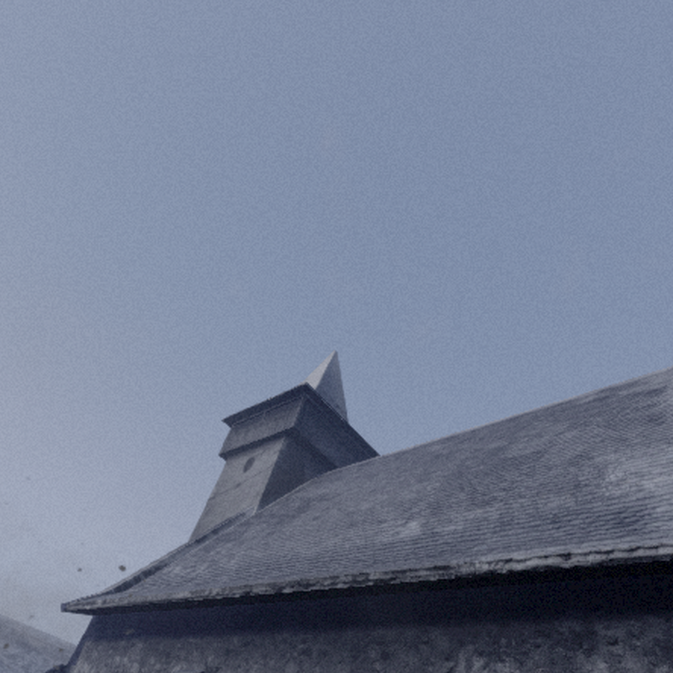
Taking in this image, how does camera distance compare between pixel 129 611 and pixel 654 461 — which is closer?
pixel 654 461

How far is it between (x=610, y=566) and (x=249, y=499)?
11694mm

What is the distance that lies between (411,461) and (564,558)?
7.62 metres

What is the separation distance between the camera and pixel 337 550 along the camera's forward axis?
6.96 metres

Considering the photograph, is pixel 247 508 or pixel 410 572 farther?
pixel 247 508

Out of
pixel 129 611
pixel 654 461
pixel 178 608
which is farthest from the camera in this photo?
pixel 129 611

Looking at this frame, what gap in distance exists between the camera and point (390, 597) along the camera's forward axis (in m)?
5.29

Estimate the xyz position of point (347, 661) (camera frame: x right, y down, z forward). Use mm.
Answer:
(125, 3673, 5042)

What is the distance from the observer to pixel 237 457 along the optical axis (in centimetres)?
1652

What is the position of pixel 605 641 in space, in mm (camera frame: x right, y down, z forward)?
(2181, 2499, 3656)

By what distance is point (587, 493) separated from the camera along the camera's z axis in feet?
17.7

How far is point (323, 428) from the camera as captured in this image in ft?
52.9

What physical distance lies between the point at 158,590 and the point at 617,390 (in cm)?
977

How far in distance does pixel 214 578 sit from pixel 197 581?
1.57 feet

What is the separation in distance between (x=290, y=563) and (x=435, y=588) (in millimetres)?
3126

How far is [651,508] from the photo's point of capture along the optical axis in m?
4.46

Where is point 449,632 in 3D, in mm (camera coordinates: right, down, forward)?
(1131, 3000, 4540)

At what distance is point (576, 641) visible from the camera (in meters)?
3.78

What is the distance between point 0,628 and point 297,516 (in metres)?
22.2

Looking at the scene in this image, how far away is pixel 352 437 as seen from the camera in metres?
17.0

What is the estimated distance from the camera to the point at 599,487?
5.44 metres

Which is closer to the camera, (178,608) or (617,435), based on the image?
(617,435)

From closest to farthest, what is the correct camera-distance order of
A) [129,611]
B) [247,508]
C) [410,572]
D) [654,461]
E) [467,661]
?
[467,661] → [410,572] → [654,461] → [129,611] → [247,508]
